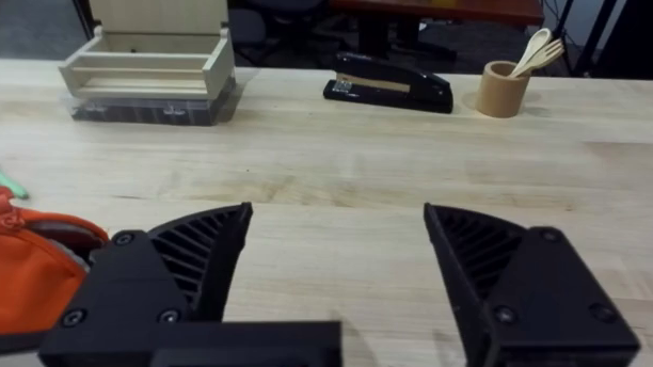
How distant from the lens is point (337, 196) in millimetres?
415

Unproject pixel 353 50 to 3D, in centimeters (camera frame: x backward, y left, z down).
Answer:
(-277.5, -19.5, -95.5)

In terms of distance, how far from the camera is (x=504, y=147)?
47.9 centimetres

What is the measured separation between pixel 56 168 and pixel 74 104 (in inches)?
4.03

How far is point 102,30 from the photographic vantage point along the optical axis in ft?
1.801

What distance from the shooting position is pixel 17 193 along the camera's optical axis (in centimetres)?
41.5

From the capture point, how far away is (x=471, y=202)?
407 millimetres

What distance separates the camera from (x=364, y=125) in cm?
51.7

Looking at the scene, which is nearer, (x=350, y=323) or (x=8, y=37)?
(x=350, y=323)

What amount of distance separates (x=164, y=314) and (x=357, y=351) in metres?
0.212

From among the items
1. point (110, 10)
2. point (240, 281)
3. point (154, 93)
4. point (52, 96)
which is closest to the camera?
point (240, 281)

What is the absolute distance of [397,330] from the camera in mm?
303

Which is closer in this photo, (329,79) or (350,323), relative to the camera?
(350,323)

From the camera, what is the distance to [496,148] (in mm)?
477

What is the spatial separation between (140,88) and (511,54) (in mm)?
2733

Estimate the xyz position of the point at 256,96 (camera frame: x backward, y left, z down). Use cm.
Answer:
(-57.8, 10.3, -12.9)

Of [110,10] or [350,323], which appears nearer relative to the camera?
[350,323]

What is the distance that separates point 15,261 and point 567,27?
2818mm

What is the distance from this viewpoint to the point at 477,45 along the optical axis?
2749mm

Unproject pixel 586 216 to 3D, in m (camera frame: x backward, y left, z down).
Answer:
(-0.391, -0.264, 0.033)

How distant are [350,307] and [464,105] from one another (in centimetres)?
36.8

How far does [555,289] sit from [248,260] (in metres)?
0.279

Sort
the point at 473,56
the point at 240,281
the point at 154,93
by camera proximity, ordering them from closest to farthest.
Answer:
the point at 240,281, the point at 154,93, the point at 473,56
